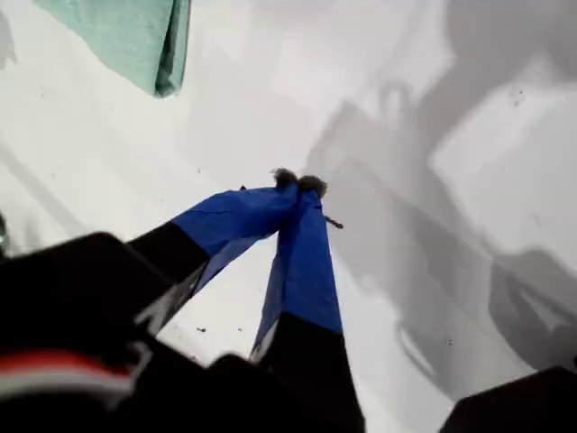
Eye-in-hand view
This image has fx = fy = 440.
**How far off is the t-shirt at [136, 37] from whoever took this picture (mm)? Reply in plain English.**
The t-shirt at [136, 37] lies at roughly 271 millimeters from the camera.

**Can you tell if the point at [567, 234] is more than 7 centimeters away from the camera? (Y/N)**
Y.

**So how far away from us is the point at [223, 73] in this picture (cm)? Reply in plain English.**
Relative to the camera, the point at [223, 73] sits at a depth of 24.5 centimeters.

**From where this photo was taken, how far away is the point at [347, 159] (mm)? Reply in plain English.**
The depth of the point at [347, 159] is 201 millimeters.

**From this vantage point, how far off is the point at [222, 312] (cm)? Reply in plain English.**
Looking through the camera, the point at [222, 312] is about 29.2 centimeters away.

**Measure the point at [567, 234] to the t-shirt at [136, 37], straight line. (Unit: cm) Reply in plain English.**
A straight line from the point at [567, 234] to the t-shirt at [136, 37] would be 24.9 centimeters long.

